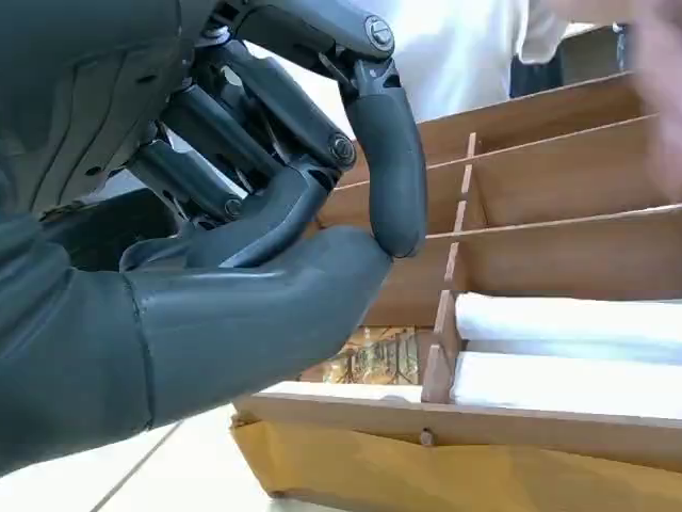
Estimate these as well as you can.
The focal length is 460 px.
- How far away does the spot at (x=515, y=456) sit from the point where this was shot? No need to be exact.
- 150 millimeters
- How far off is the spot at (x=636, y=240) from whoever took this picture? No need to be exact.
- 171 millimeters
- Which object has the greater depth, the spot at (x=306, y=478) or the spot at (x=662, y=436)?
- the spot at (x=306, y=478)
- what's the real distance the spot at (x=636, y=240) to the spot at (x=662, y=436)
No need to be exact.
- 77 millimeters
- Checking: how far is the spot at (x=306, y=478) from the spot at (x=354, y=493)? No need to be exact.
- 25 millimeters
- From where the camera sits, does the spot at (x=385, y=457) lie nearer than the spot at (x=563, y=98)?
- yes
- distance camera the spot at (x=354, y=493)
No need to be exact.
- 202 millimeters
